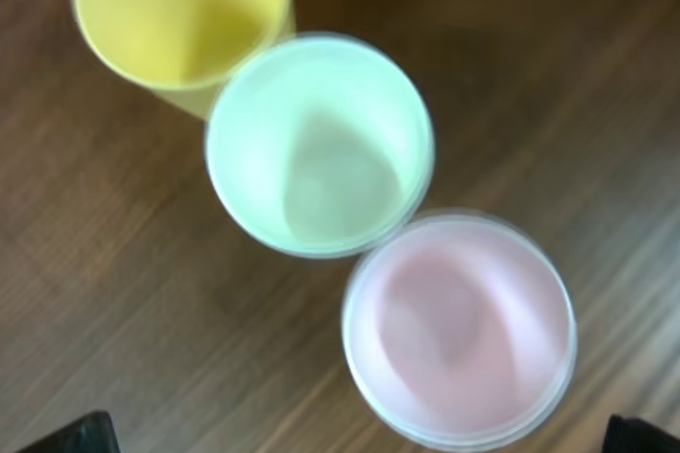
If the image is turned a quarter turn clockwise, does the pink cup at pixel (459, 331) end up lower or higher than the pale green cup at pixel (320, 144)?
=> lower
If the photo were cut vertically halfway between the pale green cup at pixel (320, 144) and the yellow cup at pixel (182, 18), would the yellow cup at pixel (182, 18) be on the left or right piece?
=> left
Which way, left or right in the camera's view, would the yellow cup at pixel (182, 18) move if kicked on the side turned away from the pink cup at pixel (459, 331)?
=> right
